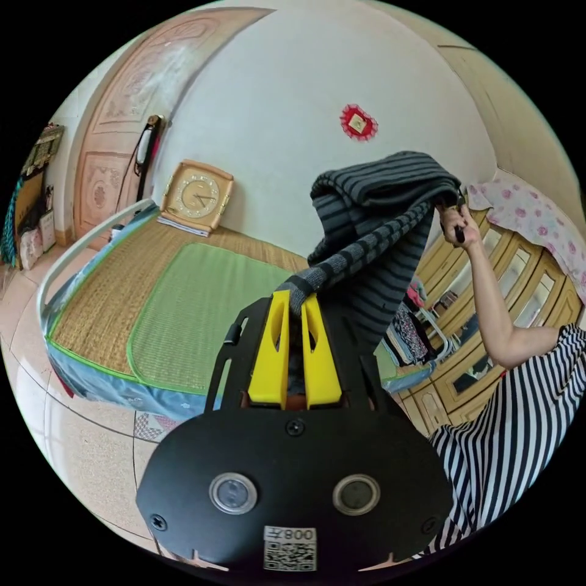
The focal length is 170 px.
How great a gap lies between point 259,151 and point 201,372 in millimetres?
1066

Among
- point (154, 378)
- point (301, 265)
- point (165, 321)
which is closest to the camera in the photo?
point (154, 378)

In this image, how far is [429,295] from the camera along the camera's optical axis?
1381 mm

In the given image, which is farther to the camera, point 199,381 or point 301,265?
point 301,265

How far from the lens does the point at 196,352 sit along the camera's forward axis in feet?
1.359

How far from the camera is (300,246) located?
123.2 cm

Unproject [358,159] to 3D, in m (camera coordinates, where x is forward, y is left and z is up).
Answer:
(0.841, -0.410, 0.890)

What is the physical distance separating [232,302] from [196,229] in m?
0.542

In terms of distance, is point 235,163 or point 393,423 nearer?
point 393,423

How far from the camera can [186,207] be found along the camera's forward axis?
77.4 cm

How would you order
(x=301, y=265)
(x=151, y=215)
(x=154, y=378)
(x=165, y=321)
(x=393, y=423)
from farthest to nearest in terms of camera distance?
(x=301, y=265), (x=151, y=215), (x=165, y=321), (x=154, y=378), (x=393, y=423)

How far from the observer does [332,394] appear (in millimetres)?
62

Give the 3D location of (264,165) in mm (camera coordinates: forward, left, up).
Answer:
(795, 172, 759)

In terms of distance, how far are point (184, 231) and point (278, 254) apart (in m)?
0.596

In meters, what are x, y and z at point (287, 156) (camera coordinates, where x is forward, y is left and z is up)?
(0.783, 0.040, 0.811)

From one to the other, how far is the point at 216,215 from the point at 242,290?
0.519 metres

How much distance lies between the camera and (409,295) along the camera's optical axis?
1.273 meters

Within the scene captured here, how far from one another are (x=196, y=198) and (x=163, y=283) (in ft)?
1.913

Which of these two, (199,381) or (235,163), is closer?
(199,381)

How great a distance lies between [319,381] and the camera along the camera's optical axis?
6.7 cm

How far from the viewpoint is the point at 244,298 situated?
67.8cm

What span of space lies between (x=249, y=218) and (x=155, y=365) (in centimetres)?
96.7

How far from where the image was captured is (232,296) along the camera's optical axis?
650mm
